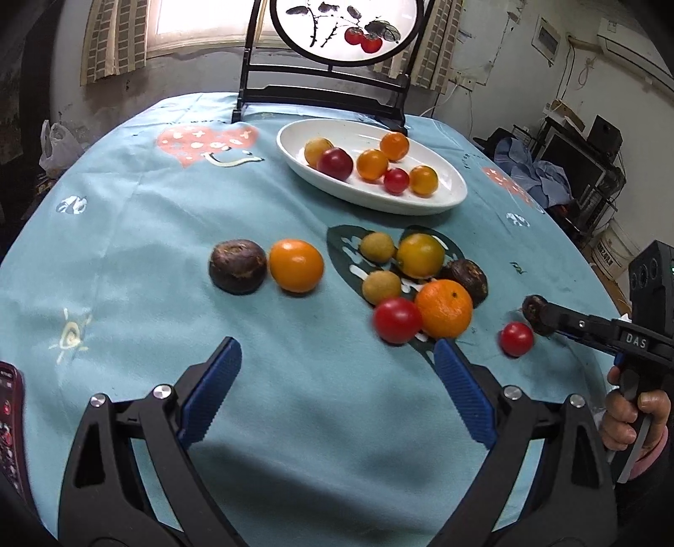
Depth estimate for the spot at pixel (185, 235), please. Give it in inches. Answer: Its depth is about 7.3 inches.
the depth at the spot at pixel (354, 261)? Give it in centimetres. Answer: Roughly 20.5 centimetres.
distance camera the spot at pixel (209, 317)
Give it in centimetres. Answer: 15.0 centimetres from the camera.
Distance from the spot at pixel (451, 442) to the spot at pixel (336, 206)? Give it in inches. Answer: They're about 8.9 inches apart.
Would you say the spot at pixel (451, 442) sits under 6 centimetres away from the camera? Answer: no
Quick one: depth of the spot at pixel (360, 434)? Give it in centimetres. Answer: Depth: 11.9 centimetres.
